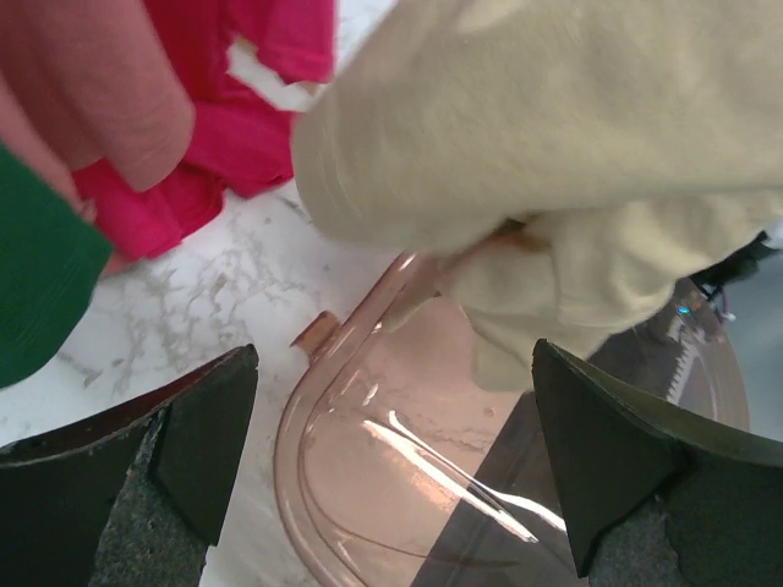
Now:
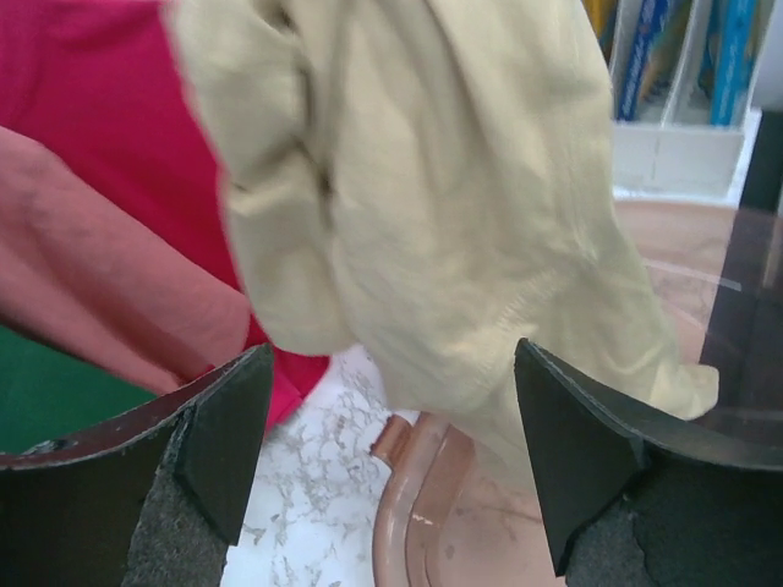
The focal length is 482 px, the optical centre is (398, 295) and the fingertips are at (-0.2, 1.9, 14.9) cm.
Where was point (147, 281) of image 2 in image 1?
[94, 39]
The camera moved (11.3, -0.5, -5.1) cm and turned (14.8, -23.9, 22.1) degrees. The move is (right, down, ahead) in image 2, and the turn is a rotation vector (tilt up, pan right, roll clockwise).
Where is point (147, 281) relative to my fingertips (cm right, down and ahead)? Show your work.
Match in image 1: (94, 39)
Lens distortion: small
Without the rotation = (94, 39) rotated by (-14.8, 23.9, -22.1) degrees = (300, 276)
Parallax in x = 300 - 147 = 153 px
Pixels from centre = 300 - 398 = -98 px
Depth = (focal length * move right - pixels from centre * move ahead) / parallax = (482 * 11.3 - (-98) * (-5.1)) / 153 = (5446.6 - 499.8) / 153 = 4946.8 / 153 = 32.3 cm
Right of the camera ≈ -17.0 cm
Down from the camera ≈ -0.9 cm
Offset = (right, down, depth) - fingertips = (-17.0, -0.9, 32.3) - (-0.2, 1.9, 14.9) = (-16.8, -2.8, 17.4) cm
If I closed now, would that point be between the fingertips? no
